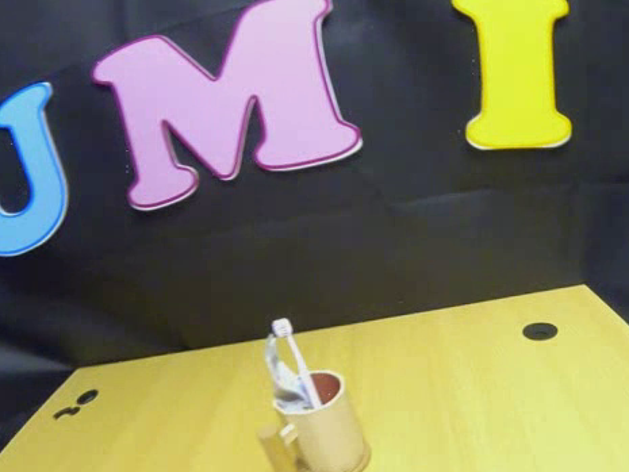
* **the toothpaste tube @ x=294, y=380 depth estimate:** 41.1 cm
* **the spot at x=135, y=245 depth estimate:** 69.6 cm
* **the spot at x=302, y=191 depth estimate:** 65.2 cm
